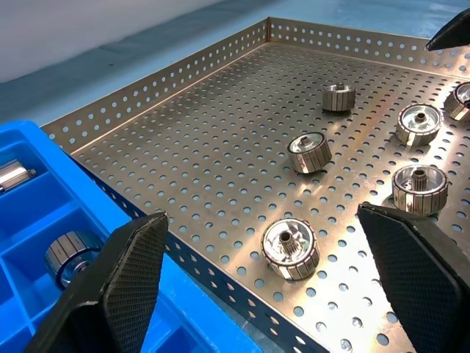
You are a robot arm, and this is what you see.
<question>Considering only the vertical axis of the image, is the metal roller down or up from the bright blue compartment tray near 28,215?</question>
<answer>Up.</answer>
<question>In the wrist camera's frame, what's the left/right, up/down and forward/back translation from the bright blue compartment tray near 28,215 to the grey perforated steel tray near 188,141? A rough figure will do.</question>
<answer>11 centimeters right, 7 centimeters up, 11 centimeters forward.</answer>
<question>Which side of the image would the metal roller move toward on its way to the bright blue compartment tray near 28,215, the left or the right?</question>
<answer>Left.</answer>
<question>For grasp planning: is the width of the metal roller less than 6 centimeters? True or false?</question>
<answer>True.</answer>
